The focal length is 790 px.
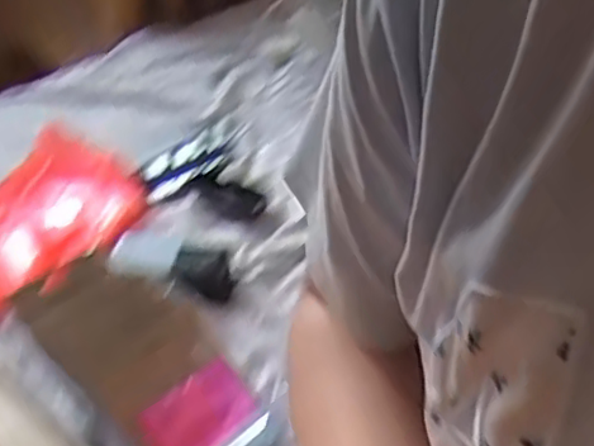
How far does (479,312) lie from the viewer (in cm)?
26.7

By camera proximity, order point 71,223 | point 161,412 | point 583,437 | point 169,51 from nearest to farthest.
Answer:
point 583,437
point 161,412
point 71,223
point 169,51

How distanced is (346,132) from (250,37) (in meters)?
1.02

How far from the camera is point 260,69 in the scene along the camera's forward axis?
49.81 inches

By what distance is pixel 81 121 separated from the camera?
3.297 ft

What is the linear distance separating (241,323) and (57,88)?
0.61m

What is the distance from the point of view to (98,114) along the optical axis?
103.7 cm

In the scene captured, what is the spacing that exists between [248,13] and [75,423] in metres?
0.87

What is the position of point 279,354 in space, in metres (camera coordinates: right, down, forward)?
(-0.018, 0.130, 0.776)

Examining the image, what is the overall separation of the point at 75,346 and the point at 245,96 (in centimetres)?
59.0

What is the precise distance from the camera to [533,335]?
258 mm

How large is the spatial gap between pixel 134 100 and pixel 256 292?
16.95 inches

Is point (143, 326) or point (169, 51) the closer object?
point (143, 326)

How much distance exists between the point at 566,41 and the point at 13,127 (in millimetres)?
1095

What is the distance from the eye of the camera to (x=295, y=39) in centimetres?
127.0

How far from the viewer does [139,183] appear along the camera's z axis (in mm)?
1008

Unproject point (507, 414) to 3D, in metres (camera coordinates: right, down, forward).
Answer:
(0.071, 0.065, 0.269)

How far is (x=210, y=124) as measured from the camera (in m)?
1.12

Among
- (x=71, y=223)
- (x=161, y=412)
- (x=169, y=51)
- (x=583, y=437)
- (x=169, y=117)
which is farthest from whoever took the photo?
(x=169, y=51)

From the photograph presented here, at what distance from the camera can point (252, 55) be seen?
1302mm

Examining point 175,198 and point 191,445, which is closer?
point 191,445

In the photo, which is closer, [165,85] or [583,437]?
[583,437]

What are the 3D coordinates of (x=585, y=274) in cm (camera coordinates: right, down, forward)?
(8.8, 1.6, 24.3)
